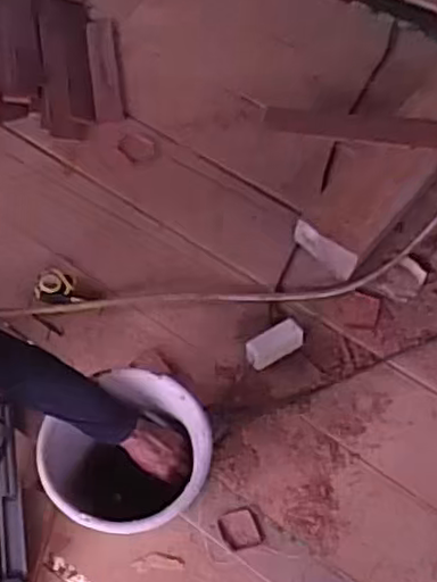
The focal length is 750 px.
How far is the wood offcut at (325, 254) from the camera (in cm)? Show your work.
Opposite edges: (294, 232), (353, 271)
Actual span ≈ 14.7 cm
Span in pixels = sqrt((353 - 294)^2 + (271 - 232)^2) = 71 px
Distance = focal length * actual span / span in pixels = 750 * 14.7 / 71 = 155.3 cm
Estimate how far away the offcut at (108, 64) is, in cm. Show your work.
Opposite edges: (100, 18), (112, 122)
Actual span ≈ 24.4 cm
Span in pixels = sqrt((112 - 100)^2 + (122 - 18)^2) = 105 px
Distance = focal length * actual span / span in pixels = 750 * 24.4 / 105 = 174.3 cm
